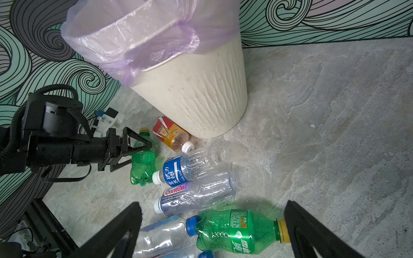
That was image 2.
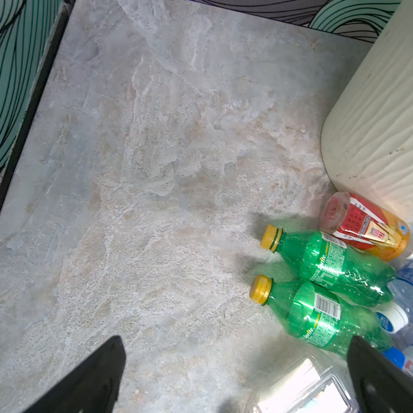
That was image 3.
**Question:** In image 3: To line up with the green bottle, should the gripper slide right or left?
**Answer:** right

